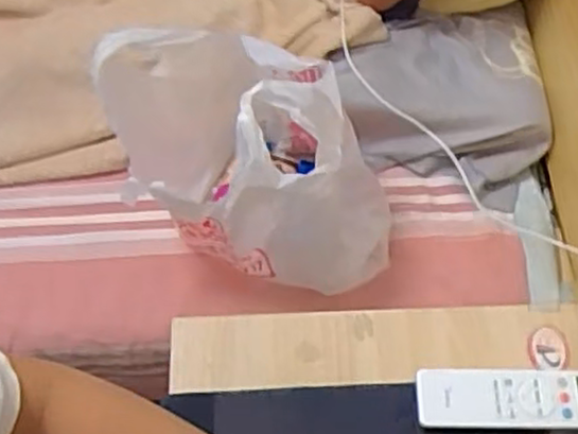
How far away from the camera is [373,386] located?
2.190 ft

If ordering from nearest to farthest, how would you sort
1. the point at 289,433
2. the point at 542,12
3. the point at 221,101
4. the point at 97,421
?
1. the point at 97,421
2. the point at 289,433
3. the point at 221,101
4. the point at 542,12

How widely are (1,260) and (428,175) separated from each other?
1.954ft

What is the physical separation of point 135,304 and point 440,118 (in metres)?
0.483

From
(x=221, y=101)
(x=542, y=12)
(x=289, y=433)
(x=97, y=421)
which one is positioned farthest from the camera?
(x=542, y=12)

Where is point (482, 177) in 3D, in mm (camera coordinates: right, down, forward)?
(272, -55, 1101)

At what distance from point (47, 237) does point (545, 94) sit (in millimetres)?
719

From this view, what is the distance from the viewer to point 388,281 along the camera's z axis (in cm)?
102.9

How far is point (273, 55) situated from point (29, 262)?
43.7cm

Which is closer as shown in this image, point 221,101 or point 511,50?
point 221,101

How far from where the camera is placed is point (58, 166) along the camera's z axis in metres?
1.098

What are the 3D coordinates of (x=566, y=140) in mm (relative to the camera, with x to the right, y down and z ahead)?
(381, -105, 1068)

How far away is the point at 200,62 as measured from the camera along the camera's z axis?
98.9 centimetres

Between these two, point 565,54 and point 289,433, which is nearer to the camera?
point 289,433

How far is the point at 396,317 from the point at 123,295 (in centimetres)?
46.7

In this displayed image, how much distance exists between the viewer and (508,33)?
1148mm

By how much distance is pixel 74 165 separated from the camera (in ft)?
3.610

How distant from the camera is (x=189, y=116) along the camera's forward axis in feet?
3.374

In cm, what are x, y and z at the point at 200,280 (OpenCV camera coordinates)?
(-11.7, 8.5, 104.5)

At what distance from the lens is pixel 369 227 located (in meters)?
1.037

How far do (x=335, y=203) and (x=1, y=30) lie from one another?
625 millimetres

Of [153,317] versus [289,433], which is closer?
[289,433]

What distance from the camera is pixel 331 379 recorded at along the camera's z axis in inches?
26.79
